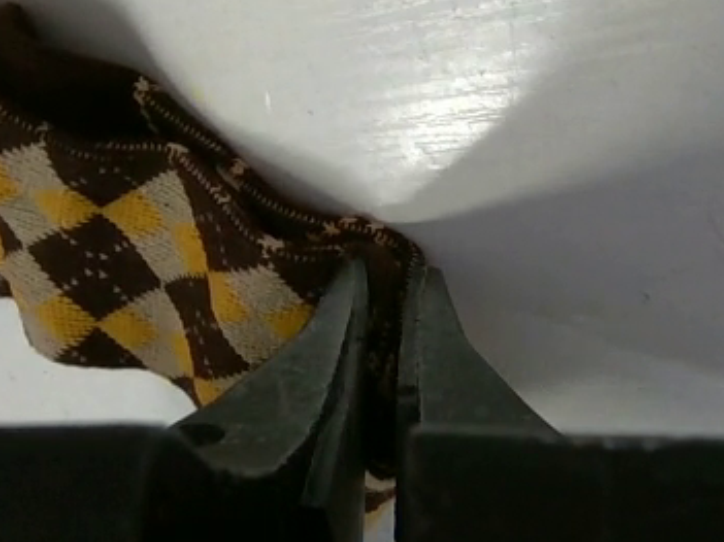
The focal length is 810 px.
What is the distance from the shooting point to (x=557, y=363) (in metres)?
0.152

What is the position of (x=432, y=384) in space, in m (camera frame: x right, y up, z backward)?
(0.008, -0.012, -0.091)

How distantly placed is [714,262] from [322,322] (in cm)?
6.1

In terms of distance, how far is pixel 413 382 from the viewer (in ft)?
0.303

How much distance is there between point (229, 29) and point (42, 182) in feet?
0.174

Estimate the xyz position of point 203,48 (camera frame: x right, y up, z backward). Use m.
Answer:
(-0.031, 0.043, -0.155)

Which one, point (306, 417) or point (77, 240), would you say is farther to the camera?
point (77, 240)

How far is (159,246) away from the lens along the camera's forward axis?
17.6 cm

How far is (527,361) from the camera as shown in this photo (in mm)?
156

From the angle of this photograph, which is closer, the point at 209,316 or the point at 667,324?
the point at 667,324

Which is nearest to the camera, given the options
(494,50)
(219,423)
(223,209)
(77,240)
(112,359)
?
(219,423)

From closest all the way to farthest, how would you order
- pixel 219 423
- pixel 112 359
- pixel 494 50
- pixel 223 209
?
pixel 219 423
pixel 494 50
pixel 223 209
pixel 112 359

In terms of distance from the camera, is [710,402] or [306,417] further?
[710,402]

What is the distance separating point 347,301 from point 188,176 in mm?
55

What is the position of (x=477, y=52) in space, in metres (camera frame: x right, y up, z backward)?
(0.018, 0.034, -0.124)

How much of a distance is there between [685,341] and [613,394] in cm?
2.0

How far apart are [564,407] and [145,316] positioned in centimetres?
9.6

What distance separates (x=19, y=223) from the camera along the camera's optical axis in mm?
181

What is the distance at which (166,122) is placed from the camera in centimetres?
16.4

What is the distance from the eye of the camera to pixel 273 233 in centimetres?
16.1

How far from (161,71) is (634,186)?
3.83 inches

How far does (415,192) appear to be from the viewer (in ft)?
0.481

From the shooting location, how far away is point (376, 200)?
0.153 meters
